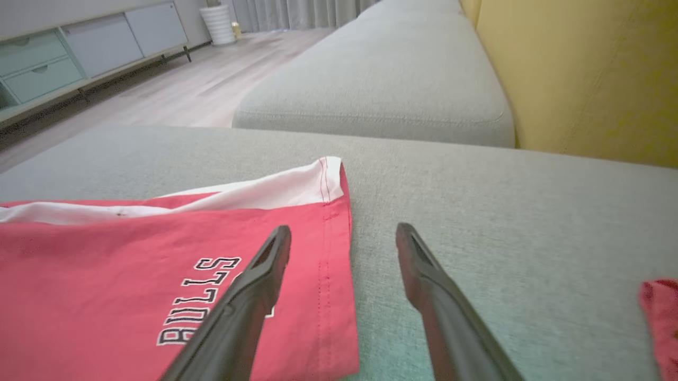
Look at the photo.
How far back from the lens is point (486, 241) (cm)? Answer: 17.7 cm, roughly.
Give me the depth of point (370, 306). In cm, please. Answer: It's about 14.9 cm away.
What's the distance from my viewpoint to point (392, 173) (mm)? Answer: 247 mm.
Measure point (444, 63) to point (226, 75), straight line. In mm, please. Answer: roughly 1907 mm
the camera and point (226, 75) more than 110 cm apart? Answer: Yes
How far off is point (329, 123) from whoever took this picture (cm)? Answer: Estimated at 47.6 cm.
